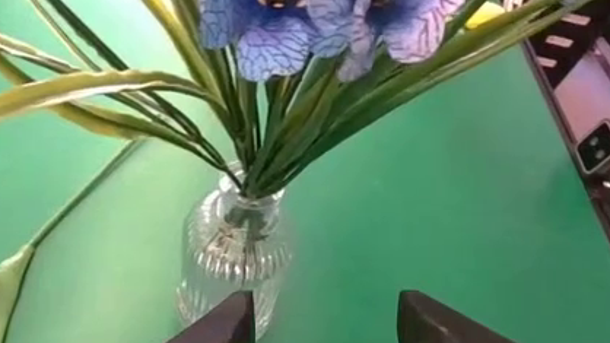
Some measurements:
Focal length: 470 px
### What do the fingertips have to move, sideways, up/down and forward/back, to reach the blue bloom @ (254, 15)?
Left: 1.6 centimeters; up: 6.4 centimeters; forward: 1.2 centimeters.

